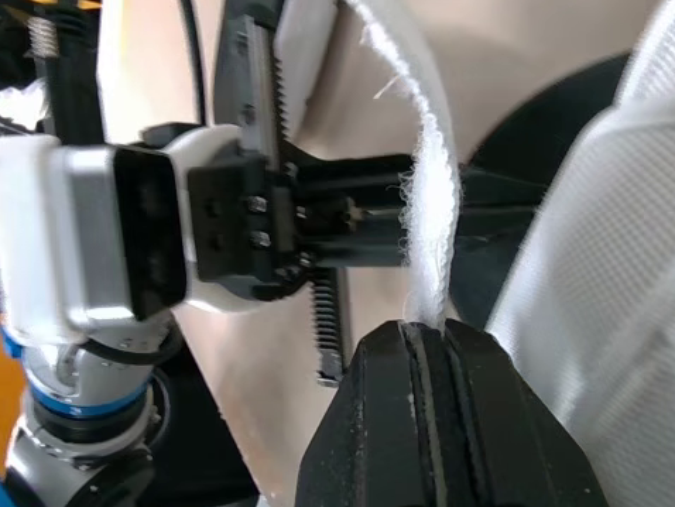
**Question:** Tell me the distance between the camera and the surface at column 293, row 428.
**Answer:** Approximately 29.7 cm.

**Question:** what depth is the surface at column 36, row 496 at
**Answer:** Depth: 30.2 cm.

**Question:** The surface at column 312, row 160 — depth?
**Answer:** Depth: 18.3 cm.

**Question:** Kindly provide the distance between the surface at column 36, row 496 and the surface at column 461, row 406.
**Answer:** Straight line: 31.8 cm.

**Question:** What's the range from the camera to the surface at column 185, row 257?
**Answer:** Looks like 16.1 cm.

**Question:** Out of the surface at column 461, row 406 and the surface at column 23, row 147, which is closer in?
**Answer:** The surface at column 461, row 406.

